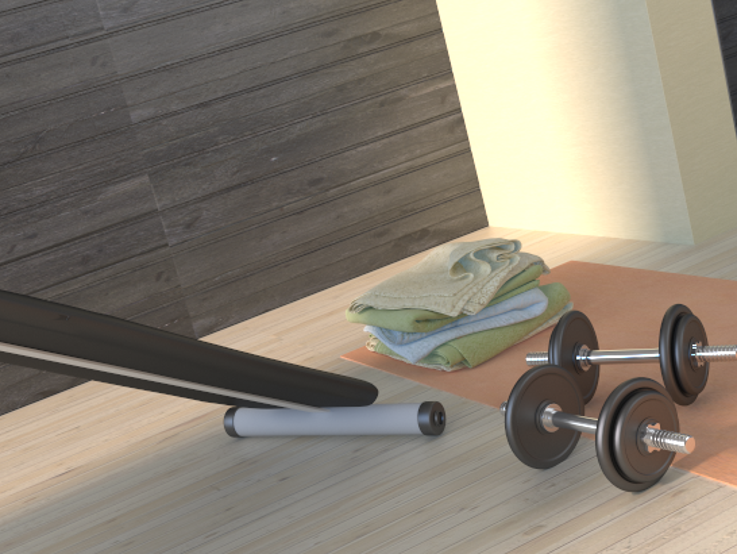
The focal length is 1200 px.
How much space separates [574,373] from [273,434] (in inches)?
25.0

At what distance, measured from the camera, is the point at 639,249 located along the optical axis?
317 centimetres

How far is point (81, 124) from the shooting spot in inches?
125

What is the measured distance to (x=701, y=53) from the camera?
303cm

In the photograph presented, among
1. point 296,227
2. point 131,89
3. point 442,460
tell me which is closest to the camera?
point 442,460

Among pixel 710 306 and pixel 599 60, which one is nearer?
pixel 710 306

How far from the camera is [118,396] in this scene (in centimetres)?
304

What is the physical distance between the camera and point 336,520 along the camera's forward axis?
6.66 feet

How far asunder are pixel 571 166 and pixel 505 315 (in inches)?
35.0

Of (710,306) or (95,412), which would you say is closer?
(710,306)

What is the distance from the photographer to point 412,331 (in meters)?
2.60

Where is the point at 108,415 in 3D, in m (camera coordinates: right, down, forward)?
(-0.64, 0.34, 2.91)

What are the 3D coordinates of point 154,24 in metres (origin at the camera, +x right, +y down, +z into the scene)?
(-0.59, -0.69, 3.25)

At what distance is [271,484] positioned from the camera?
2246 millimetres

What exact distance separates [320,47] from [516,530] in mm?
1988

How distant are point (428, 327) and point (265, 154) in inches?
41.4

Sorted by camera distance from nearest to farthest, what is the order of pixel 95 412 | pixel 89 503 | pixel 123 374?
pixel 123 374
pixel 89 503
pixel 95 412

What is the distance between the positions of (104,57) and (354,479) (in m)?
1.55

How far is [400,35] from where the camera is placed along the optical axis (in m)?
3.62

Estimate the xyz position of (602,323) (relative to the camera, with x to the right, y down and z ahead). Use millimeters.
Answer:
(507, 101, 2669)

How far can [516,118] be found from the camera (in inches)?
139

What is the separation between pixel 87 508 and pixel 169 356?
0.72m
